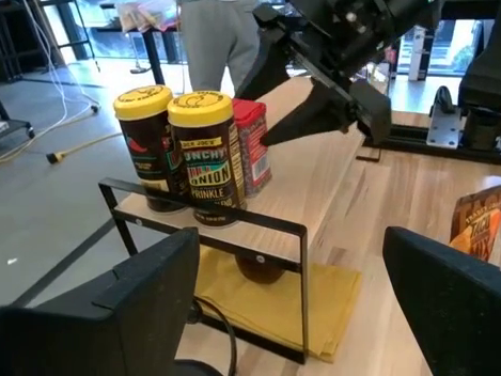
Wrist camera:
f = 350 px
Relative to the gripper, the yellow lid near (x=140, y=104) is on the left.
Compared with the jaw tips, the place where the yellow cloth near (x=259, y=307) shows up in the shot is lower.
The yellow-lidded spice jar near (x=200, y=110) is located 16.4 cm from the end effector's fingertips.
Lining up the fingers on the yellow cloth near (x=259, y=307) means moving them 0.6 cm to the left and 21.0 cm down.
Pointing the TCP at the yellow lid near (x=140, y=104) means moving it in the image up.
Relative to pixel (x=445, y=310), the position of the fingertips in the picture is higher.
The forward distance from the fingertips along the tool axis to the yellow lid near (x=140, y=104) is 17.5 cm.
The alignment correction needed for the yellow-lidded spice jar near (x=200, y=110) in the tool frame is 4.9 cm to the left and 2.3 cm up.
